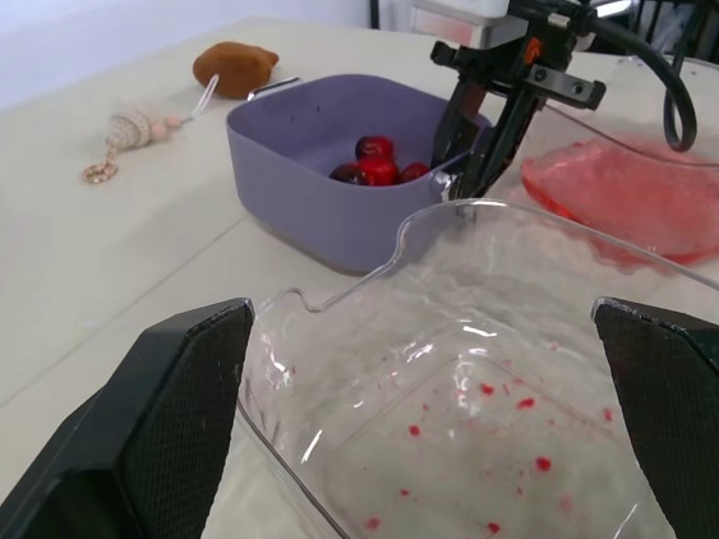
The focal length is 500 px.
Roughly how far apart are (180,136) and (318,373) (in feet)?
1.074

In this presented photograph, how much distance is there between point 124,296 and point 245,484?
0.156m

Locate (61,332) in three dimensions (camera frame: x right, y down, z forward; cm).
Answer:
(-16.3, 3.5, 27.8)

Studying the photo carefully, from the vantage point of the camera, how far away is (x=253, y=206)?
0.326m

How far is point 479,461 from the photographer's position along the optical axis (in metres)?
0.204

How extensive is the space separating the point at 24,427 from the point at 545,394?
0.239m

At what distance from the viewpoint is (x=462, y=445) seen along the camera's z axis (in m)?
0.211

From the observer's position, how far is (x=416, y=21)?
230mm

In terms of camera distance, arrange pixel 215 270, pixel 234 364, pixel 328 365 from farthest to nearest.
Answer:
1. pixel 215 270
2. pixel 328 365
3. pixel 234 364

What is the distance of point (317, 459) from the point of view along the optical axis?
206 millimetres

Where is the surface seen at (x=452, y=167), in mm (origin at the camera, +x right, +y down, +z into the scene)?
(50, -54, 265)

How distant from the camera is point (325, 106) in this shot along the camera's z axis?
1.229ft

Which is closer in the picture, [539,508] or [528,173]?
[539,508]

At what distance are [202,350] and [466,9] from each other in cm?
19.1

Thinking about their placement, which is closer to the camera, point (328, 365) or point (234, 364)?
point (234, 364)

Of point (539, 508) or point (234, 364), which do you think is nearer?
point (234, 364)

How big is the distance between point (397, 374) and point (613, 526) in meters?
0.107

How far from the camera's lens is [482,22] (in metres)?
0.208

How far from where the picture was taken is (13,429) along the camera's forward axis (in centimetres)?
23.0

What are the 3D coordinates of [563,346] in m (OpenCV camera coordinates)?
(0.103, 0.039, 0.248)

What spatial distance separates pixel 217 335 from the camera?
0.081 meters

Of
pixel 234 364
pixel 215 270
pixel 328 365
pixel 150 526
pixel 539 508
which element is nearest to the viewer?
pixel 150 526

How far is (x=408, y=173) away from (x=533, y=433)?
0.186m
